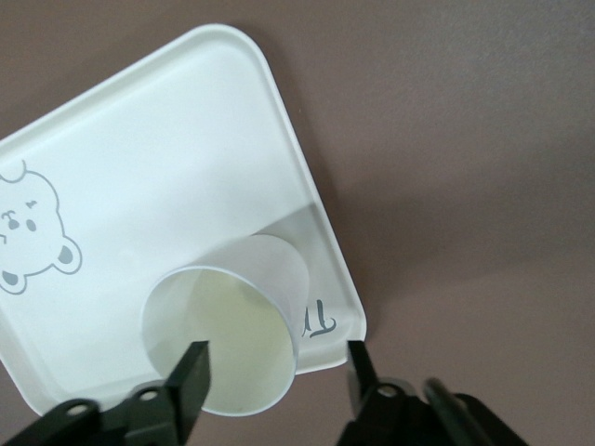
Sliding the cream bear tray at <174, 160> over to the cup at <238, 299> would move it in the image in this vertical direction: down.
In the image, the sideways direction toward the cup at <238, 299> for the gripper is left.
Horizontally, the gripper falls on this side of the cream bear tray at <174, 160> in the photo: right
